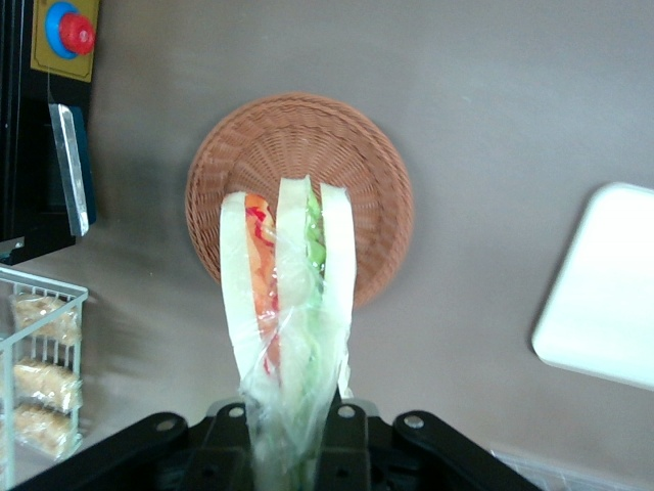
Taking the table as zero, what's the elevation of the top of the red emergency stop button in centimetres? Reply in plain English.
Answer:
Its top is 8.5 centimetres up.
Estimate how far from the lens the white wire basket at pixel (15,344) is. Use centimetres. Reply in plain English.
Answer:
65.8 centimetres, roughly.
